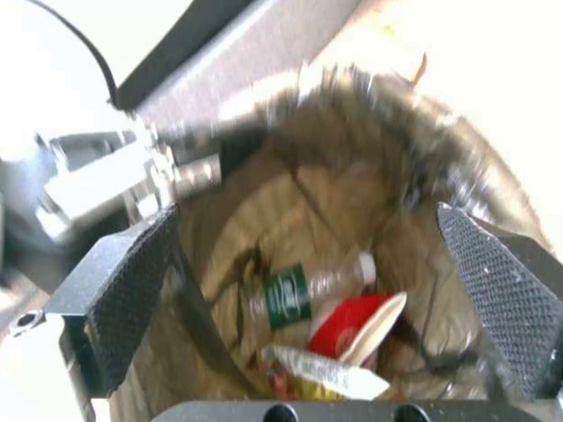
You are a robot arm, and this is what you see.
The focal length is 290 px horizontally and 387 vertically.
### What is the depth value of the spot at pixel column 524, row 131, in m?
0.488

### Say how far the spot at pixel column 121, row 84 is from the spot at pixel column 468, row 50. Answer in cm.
77.4

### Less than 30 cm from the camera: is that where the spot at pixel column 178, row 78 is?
No

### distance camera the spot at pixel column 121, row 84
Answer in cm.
66.2

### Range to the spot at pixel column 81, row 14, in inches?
21.3

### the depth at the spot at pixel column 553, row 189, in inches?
16.9

